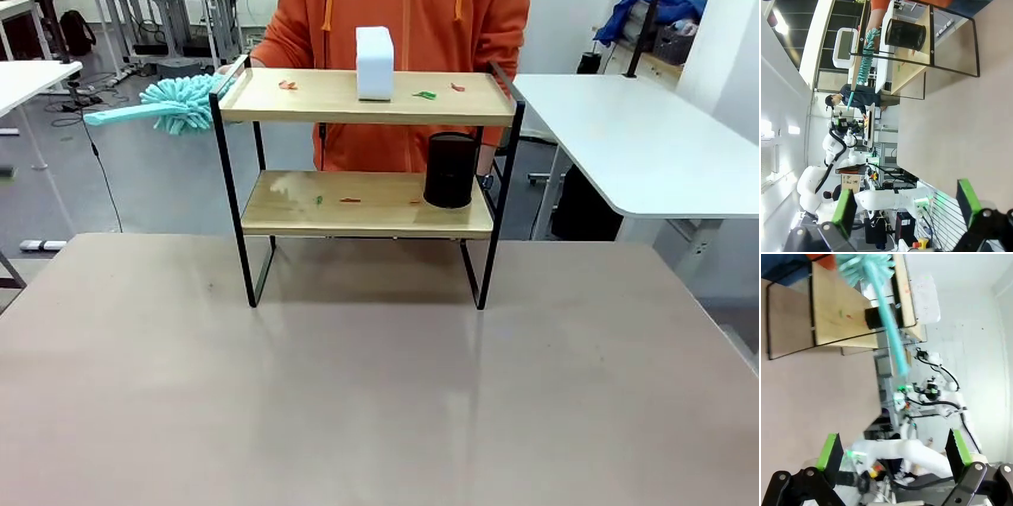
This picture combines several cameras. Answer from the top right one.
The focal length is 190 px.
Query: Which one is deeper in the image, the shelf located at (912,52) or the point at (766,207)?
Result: The point at (766,207), it's more distant.
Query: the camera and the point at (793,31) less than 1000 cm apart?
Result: Yep.
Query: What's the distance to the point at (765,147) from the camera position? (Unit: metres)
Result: Around 2.706 m.
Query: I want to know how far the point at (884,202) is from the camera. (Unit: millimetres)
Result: About 944 mm.
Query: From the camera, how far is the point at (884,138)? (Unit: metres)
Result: 3.149 m from the camera.
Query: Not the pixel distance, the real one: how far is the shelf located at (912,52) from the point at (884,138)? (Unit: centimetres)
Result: The distance is about 262.3 cm.
